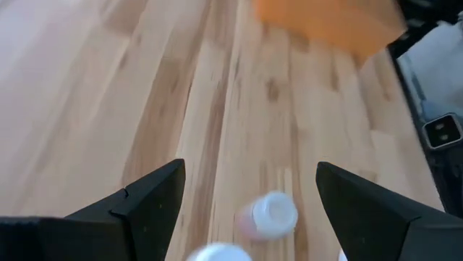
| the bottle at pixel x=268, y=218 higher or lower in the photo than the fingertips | lower |
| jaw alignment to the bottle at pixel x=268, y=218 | right 1.6 centimetres and down 6.8 centimetres |
